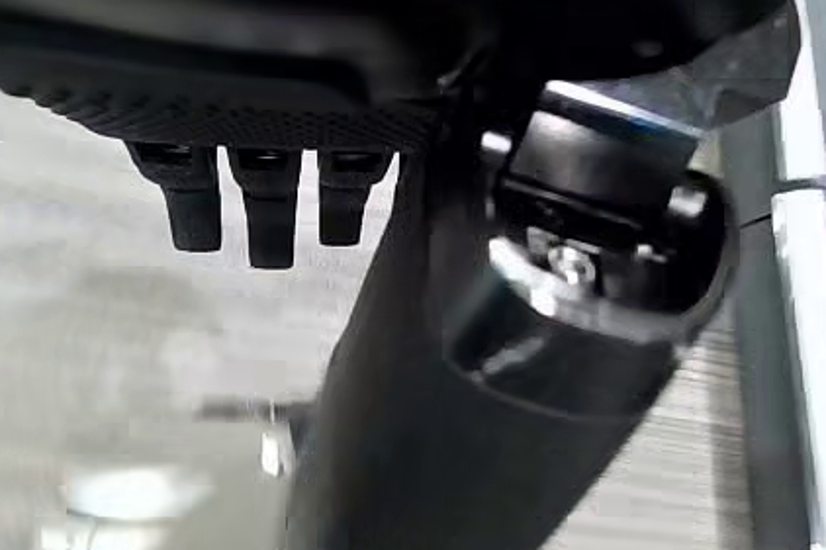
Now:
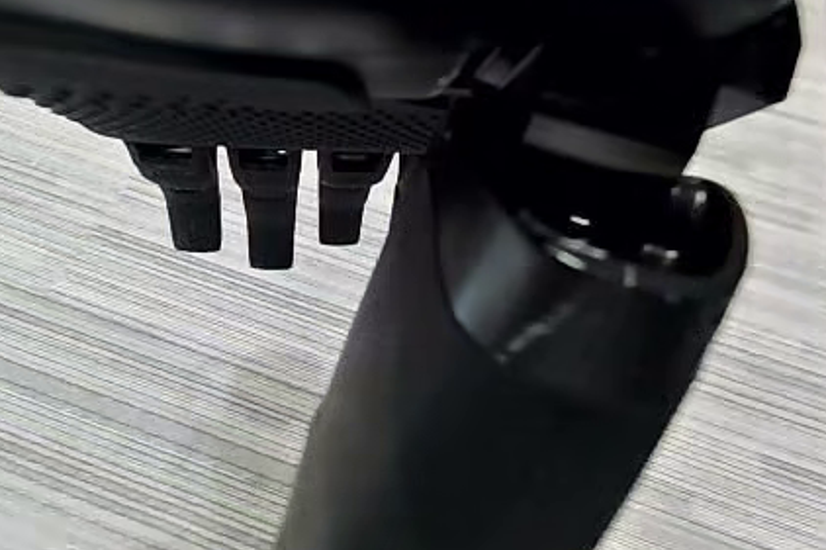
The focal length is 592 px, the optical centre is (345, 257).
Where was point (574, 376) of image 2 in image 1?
on the gripper
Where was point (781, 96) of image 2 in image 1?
on the gripper
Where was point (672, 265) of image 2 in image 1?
on the gripper
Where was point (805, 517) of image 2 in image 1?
hidden
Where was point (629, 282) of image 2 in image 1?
on the gripper
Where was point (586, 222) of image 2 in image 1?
on the gripper
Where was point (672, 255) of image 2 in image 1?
on the gripper
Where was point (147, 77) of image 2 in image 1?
on the gripper
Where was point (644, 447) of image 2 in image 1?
on the gripper
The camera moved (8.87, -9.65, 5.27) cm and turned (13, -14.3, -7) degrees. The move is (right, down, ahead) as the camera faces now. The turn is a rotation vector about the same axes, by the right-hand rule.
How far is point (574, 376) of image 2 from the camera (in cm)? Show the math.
Same point in image 1: it moves with the camera, so can't triangulate
Depth: about 5.7 cm
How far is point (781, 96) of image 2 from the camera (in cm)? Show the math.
Same point in image 1: it moves with the camera, so can't triangulate
Depth: about 6.2 cm
